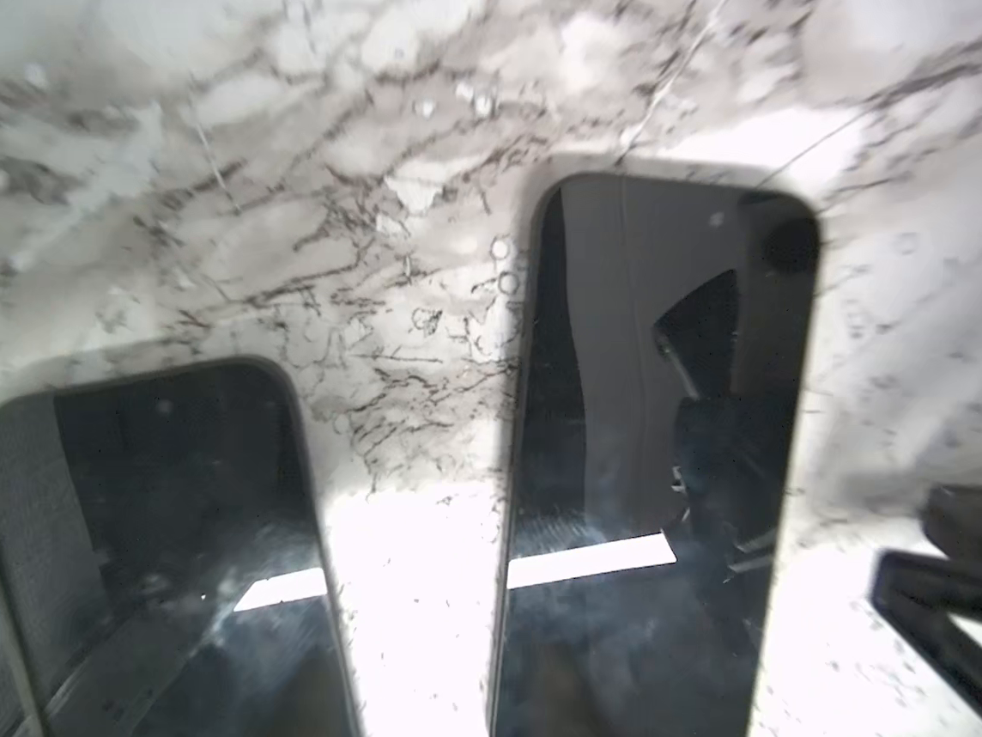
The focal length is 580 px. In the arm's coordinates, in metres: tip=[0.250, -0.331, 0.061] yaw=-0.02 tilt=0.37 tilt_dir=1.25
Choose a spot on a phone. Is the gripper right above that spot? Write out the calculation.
Phone: at (674, 272)
Going straight down, the gripper lands at: (401, 536)
Offset right in the picture ≈ 0.070 m
Offset up in the picture ≈ 0.063 m
Picture right, in the arm's axes = (cos(yaw), sin(yaw)) = (cos(-0.02), sin(-0.02)) = (1.000, -0.020)
Picture up, in the arm's axes = (-sin(yaw), cos(yaw)) = (0.020, 1.000)
Move = offset right × picture right + offset up × picture up = 0.070 × (1.000, -0.020) + 0.063 × (0.020, 1.000) = (0.071, 0.062) m
Goal = tip + move = (0.250, -0.331) + (0.071, 0.062) = (0.321, -0.269) m
Length of the move = √(0.071² + 0.062²) = 0.094 m
Lined up (within 0.02 m)? 0.094 ≥ 0.02, so no
